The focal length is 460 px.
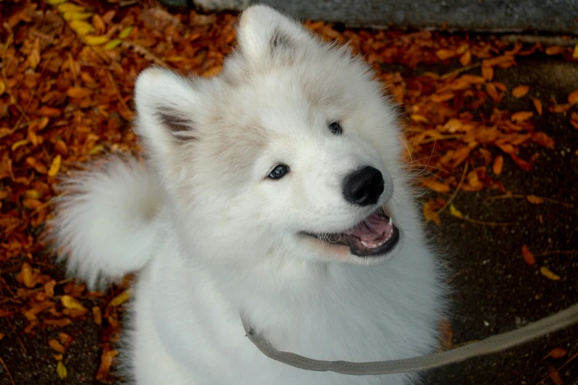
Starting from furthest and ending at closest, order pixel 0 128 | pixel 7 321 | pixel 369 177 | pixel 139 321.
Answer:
pixel 0 128 > pixel 7 321 > pixel 139 321 > pixel 369 177

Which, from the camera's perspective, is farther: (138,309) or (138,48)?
(138,48)

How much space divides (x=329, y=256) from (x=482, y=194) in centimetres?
167

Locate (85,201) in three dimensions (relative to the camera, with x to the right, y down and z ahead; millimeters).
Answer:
(-1021, 44, 2331)

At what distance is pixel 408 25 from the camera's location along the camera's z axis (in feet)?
10.9

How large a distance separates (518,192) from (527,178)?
0.36 feet

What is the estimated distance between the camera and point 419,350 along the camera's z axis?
6.13 feet

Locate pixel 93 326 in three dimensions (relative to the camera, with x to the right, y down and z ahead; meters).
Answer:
(-1.12, 0.76, 2.67)

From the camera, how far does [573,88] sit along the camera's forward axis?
9.78 feet

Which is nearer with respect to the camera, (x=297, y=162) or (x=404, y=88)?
(x=297, y=162)

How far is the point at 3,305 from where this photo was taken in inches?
107

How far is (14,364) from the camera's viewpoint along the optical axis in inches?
101

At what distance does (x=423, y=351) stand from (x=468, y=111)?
1.76 meters

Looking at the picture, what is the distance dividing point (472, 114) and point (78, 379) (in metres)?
2.83

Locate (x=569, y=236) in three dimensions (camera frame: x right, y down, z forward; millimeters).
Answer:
(1590, 250, 2617)

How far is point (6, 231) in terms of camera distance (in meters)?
2.90

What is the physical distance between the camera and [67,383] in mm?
2517

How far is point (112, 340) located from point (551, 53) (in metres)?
3.33

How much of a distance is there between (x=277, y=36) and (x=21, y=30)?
8.75 ft

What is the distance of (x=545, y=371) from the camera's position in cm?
233

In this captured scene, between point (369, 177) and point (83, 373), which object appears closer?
point (369, 177)

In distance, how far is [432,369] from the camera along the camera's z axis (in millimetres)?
2402

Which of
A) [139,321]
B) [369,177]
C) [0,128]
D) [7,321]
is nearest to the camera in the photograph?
[369,177]
